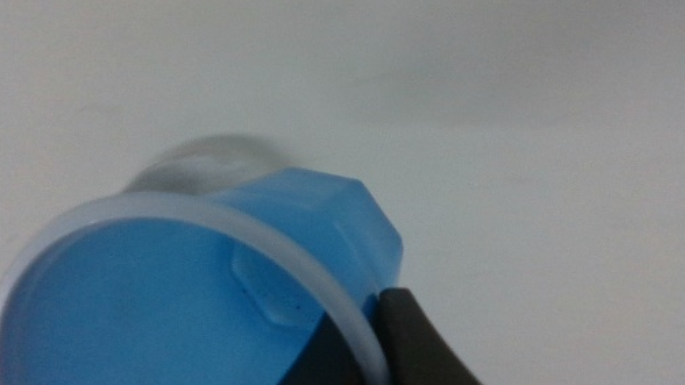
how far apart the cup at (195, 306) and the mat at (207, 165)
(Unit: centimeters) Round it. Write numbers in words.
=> seven centimetres
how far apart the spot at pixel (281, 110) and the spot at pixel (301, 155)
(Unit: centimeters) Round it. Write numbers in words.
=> two centimetres
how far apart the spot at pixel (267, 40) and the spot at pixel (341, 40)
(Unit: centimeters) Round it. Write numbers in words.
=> three centimetres
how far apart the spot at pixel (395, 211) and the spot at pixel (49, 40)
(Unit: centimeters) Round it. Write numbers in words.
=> sixteen centimetres
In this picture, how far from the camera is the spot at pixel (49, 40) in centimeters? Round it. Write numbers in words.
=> twenty-five centimetres
